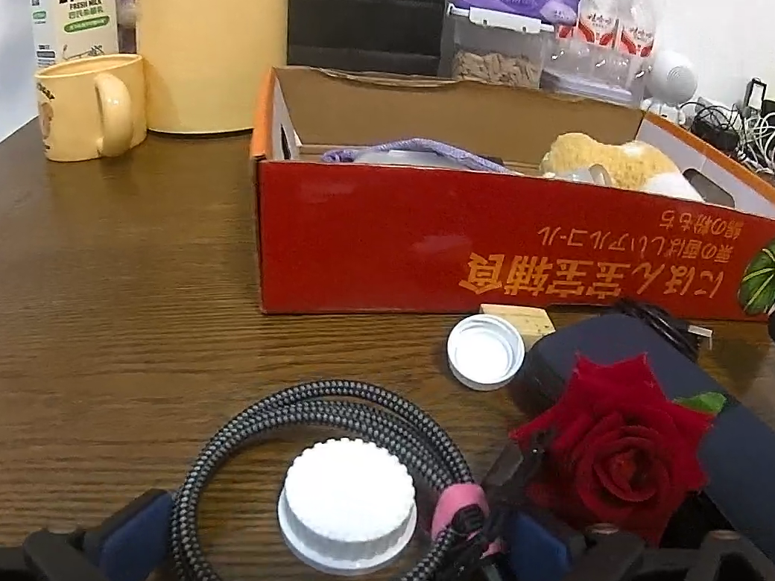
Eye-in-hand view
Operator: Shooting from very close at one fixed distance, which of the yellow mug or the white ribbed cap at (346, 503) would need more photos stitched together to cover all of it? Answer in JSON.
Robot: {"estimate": "the yellow mug"}
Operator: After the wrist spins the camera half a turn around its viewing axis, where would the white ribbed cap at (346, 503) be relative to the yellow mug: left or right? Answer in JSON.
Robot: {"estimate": "left"}
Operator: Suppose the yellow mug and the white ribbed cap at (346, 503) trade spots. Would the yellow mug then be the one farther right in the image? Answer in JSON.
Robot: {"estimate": "yes"}
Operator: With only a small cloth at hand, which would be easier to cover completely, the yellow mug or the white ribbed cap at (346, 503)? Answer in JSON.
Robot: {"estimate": "the white ribbed cap"}
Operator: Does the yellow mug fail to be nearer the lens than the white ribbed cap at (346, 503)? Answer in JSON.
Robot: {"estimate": "yes"}
